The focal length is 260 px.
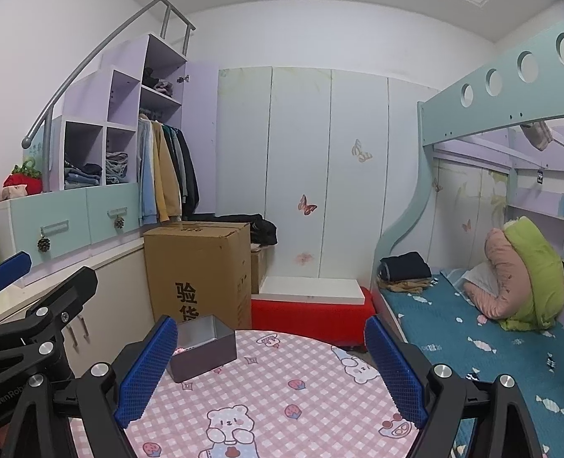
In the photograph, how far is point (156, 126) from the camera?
122.3 centimetres

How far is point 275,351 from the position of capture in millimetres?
505

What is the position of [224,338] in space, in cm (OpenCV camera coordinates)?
(-10.9, 20.8, 44.8)

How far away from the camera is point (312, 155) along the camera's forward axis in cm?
163.6

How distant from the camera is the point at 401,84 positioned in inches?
57.93

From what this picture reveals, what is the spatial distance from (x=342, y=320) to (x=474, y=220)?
127.4 cm

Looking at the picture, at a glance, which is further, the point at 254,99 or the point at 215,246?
the point at 254,99

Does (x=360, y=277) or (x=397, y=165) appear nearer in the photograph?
(x=397, y=165)

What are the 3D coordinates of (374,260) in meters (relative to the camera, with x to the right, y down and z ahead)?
(0.644, 0.211, 1.709)

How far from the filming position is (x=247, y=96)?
1.60m

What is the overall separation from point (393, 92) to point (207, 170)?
4.588ft

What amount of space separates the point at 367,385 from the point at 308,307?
105.7 cm

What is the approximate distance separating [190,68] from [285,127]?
0.83m

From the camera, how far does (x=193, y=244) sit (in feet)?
3.40

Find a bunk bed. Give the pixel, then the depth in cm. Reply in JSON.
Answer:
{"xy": [479, 326], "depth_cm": 97.3}

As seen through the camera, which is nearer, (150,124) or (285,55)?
(150,124)

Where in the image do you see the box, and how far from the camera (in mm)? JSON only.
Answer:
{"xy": [204, 345], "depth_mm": 418}

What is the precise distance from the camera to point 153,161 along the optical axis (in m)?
1.19

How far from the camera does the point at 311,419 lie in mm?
322
